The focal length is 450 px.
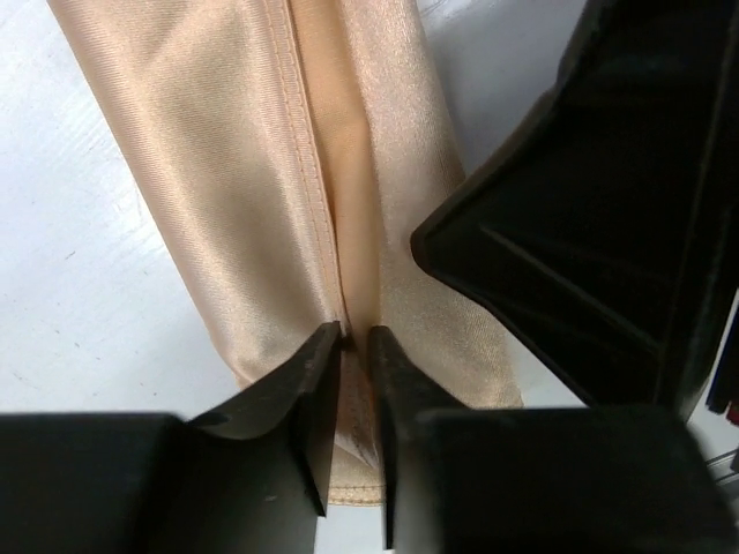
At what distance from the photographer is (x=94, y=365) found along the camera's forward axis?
178 millimetres

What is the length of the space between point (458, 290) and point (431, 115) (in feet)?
0.169

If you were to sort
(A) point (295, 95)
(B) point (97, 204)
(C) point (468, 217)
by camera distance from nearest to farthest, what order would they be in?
(C) point (468, 217) → (A) point (295, 95) → (B) point (97, 204)

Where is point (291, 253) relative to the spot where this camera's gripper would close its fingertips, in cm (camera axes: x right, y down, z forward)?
(-2.1, -2.6, 0.1)

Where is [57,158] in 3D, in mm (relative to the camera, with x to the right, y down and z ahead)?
(-104, -41, 147)

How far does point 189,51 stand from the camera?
0.128 m

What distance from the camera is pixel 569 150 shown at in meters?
0.078

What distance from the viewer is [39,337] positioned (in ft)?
0.572

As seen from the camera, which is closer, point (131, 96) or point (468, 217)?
point (468, 217)

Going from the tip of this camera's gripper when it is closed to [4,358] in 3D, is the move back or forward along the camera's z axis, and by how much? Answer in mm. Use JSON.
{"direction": "forward", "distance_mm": 29}

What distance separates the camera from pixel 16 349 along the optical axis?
0.580 feet

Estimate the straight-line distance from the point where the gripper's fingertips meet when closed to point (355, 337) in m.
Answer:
0.004

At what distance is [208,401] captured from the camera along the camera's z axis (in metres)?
0.182

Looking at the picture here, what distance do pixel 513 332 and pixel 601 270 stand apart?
31mm

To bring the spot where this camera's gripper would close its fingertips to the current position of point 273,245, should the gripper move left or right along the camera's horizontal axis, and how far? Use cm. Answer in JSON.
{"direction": "left", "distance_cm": 2.7}

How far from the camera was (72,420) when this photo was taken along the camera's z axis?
0.112 ft

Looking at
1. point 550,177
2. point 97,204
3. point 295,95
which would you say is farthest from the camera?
point 97,204

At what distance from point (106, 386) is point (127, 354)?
0.019 meters

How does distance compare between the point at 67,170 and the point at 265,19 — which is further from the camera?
the point at 67,170

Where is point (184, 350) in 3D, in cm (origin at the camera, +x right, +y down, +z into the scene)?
(-7.3, 2.6, 17.3)

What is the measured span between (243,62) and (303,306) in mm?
78

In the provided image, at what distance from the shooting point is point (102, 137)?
0.472 ft

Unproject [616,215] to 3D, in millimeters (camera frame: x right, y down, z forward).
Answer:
(42, -12, 77)

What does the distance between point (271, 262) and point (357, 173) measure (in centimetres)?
4.1

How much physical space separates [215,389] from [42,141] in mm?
105

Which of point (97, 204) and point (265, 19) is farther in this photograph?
point (97, 204)

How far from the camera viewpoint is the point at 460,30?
128 mm
